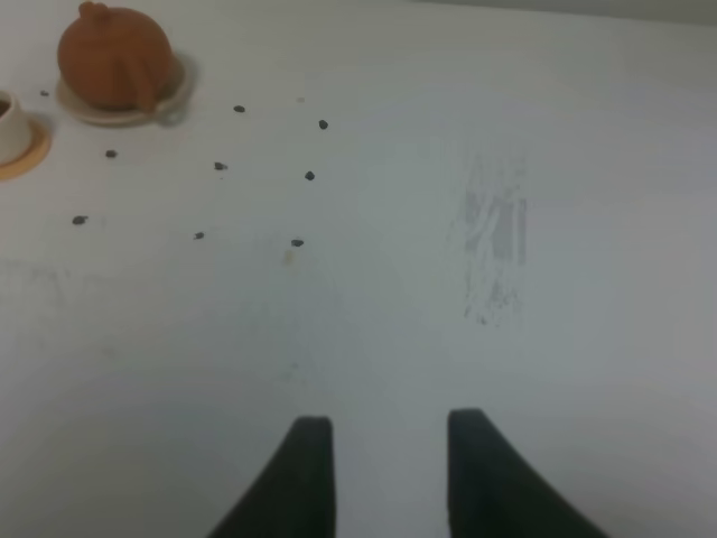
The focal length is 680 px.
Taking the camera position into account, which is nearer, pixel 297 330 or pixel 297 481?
pixel 297 481

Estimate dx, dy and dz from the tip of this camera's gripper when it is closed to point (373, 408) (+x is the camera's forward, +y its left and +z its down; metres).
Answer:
(0.264, -0.005, 0.048)

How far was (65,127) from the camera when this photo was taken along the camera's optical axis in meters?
0.527

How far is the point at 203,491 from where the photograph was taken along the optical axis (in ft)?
1.158

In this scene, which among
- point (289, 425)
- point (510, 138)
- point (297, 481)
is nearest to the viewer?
point (297, 481)

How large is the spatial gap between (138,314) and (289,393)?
109 millimetres

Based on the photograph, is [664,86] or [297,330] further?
[664,86]

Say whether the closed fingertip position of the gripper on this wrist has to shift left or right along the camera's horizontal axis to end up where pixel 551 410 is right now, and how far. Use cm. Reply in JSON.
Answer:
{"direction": "right", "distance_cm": 10.5}

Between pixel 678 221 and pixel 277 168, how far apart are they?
0.288 m

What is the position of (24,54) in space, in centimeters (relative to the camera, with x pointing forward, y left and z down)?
(58.2, 28.4, -18.2)

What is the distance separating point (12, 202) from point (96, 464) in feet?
0.702

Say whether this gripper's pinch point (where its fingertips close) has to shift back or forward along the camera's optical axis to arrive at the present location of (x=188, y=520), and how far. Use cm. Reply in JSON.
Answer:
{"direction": "forward", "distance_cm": 22.3}

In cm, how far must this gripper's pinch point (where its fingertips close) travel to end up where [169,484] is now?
26.8

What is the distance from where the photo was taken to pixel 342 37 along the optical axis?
2.002 feet

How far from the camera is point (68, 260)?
17.50 inches

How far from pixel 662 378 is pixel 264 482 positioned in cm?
36.4

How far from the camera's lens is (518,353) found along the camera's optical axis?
0.410 metres

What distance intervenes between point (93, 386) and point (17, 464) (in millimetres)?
54

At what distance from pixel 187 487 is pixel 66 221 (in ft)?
0.701

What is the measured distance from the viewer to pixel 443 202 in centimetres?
48.7

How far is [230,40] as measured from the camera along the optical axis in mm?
602

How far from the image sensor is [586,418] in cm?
38.5

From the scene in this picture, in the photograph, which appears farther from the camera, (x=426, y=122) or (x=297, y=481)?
(x=426, y=122)

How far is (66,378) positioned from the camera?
1.285 ft

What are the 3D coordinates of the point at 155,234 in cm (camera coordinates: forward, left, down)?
(46.0, 13.8, -2.4)

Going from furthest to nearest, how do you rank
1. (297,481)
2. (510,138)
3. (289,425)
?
1. (510,138)
2. (289,425)
3. (297,481)

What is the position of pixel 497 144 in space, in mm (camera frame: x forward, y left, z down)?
(527, -106, -97)
